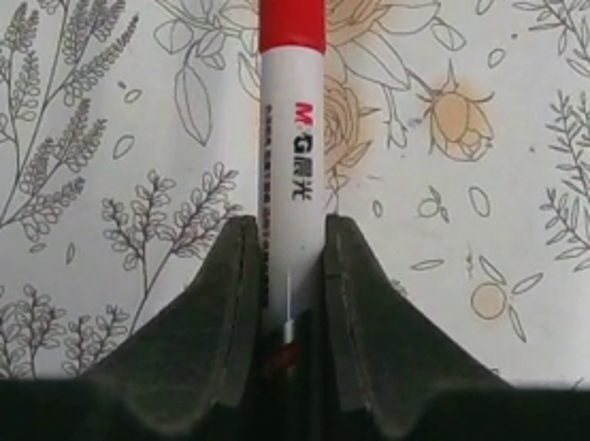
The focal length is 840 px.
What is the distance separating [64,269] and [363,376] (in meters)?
0.142

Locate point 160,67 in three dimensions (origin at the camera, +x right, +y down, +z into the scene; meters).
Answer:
(-0.035, -0.040, 0.213)

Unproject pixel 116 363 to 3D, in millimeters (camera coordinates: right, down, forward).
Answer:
(-18, 14, 84)

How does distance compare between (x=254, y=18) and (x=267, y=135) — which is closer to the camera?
(x=267, y=135)

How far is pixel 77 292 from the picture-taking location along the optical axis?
208mm

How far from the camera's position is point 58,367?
206 mm

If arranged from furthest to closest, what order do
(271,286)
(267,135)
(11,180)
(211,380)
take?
(11,180), (267,135), (271,286), (211,380)

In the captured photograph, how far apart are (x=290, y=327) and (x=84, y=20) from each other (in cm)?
12.7

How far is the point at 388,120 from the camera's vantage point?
0.719 ft

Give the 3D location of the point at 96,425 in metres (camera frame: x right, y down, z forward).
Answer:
(-0.008, 0.008, 0.034)

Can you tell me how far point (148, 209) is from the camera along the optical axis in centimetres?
21.1

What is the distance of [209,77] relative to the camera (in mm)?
215

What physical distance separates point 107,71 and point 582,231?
13.1 centimetres

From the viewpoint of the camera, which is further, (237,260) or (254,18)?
(254,18)

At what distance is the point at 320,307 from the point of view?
0.361 ft

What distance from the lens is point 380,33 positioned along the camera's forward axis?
221 mm

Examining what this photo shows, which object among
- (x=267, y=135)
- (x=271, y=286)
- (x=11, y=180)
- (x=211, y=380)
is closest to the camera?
(x=211, y=380)

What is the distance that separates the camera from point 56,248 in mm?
208

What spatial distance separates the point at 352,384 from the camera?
0.254 feet

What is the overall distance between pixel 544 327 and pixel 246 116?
9.5 centimetres

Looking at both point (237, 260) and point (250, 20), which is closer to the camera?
point (237, 260)

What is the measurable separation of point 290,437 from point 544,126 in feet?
0.468

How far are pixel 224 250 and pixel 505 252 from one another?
0.117 metres
